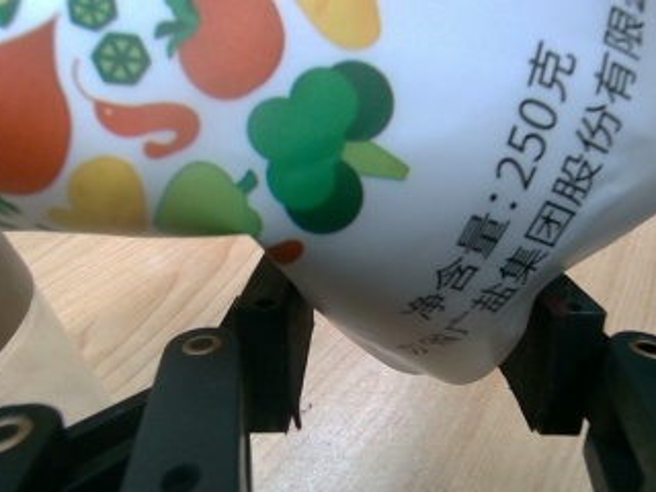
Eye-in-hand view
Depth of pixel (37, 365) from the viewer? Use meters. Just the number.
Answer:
0.113
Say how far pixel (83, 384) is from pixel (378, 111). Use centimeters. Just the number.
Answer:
12.4
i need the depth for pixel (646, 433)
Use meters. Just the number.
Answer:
0.051
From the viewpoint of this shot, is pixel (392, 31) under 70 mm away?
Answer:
yes
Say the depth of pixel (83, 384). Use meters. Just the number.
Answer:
0.132
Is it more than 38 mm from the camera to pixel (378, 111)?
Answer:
yes
